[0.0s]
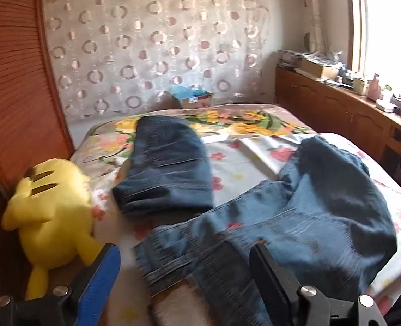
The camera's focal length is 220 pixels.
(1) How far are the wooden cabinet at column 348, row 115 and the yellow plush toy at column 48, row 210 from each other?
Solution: Approximately 6.2 feet.
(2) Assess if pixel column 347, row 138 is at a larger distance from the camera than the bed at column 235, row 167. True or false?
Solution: True.
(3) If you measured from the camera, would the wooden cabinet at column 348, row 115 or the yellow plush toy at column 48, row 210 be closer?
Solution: The yellow plush toy.
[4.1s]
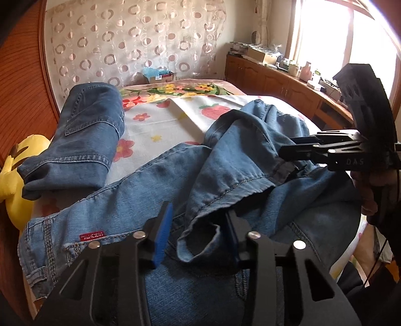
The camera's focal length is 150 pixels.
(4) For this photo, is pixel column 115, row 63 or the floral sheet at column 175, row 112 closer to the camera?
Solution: The floral sheet at column 175, row 112.
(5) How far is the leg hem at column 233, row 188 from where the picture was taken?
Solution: Approximately 0.4 feet.
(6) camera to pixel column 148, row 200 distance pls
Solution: Approximately 0.4 feet.
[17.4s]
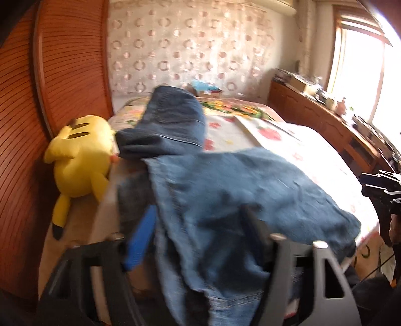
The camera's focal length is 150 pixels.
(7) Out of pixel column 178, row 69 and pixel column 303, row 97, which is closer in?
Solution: Pixel column 303, row 97.
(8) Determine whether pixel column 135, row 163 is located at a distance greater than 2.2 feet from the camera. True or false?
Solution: False.
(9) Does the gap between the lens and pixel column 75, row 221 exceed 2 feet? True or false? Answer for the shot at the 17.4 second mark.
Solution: False.
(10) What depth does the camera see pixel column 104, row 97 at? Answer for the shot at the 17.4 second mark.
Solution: Approximately 3.1 feet.
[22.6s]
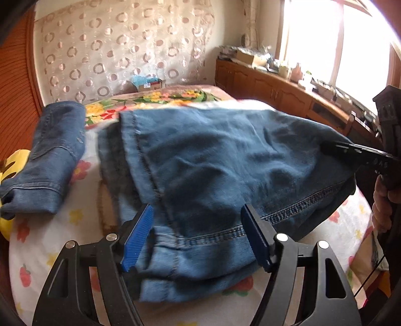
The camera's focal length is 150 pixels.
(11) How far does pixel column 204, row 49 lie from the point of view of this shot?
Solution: Approximately 5.2 feet.
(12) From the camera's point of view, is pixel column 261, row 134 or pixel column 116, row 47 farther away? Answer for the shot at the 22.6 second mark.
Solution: Pixel column 116, row 47.
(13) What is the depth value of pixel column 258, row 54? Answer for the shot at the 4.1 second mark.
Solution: Approximately 4.4 feet.
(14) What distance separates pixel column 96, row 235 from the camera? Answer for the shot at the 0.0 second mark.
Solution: Approximately 1.6 feet.
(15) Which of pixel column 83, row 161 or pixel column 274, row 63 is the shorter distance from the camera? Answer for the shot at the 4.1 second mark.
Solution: Pixel column 83, row 161.
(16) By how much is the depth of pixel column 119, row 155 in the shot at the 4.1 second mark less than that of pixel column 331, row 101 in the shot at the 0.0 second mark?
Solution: 4.5 feet.
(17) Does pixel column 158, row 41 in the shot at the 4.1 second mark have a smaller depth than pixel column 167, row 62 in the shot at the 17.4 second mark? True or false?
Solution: True.
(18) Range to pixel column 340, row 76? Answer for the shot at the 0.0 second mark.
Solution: Approximately 5.4 feet.
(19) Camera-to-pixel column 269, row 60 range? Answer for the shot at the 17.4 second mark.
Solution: Approximately 5.3 feet.
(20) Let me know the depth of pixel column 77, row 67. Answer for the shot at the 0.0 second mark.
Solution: Approximately 5.6 feet.
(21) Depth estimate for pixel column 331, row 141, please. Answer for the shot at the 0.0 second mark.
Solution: Approximately 1.9 feet.
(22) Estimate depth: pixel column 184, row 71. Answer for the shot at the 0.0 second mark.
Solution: Approximately 6.6 feet.
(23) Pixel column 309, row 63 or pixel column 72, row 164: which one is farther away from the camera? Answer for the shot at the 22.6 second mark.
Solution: Pixel column 309, row 63.
